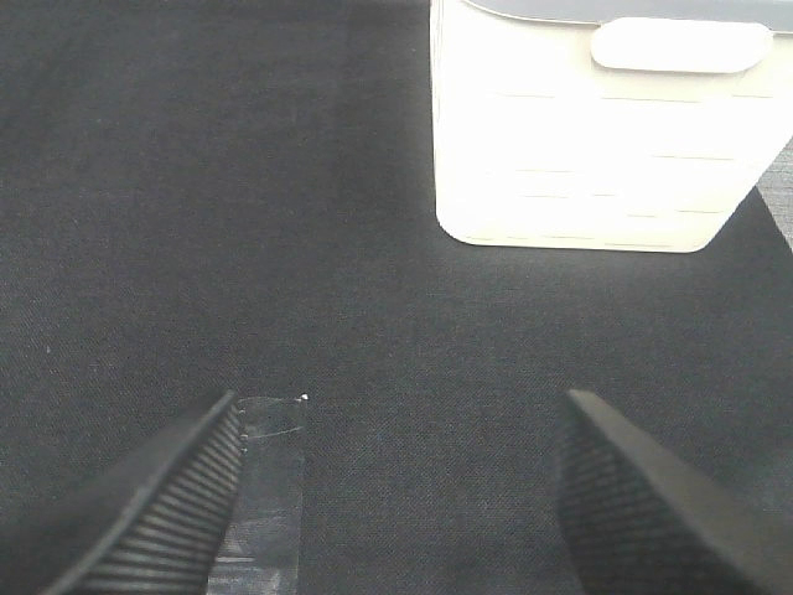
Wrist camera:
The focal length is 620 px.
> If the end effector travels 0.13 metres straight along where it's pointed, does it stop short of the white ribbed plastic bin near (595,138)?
yes
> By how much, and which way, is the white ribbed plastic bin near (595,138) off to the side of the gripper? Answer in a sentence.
Centering the tool tip on the white ribbed plastic bin near (595,138) calls for a sideways translation of 0.119 metres right.
